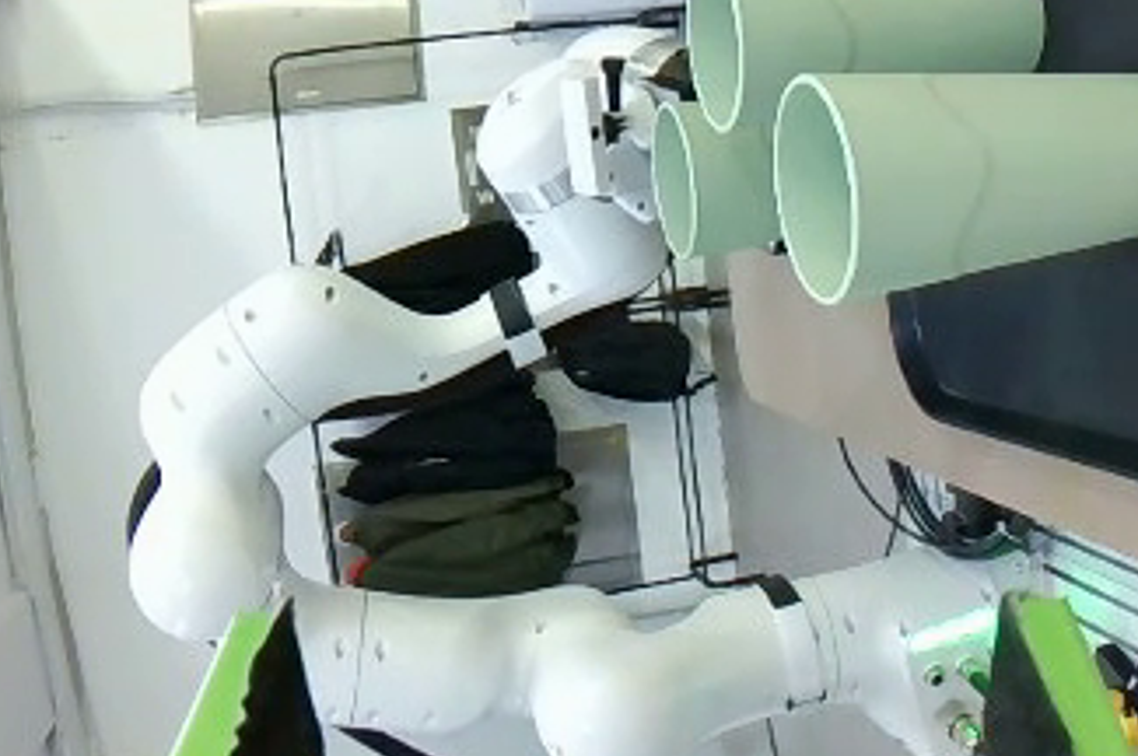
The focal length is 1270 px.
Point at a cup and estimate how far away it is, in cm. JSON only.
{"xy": [786, 12], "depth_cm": 53.6}
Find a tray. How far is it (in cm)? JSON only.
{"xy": [1104, 355], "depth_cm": 56.9}
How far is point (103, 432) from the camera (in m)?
4.03
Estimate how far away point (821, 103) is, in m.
0.48
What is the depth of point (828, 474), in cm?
346.5
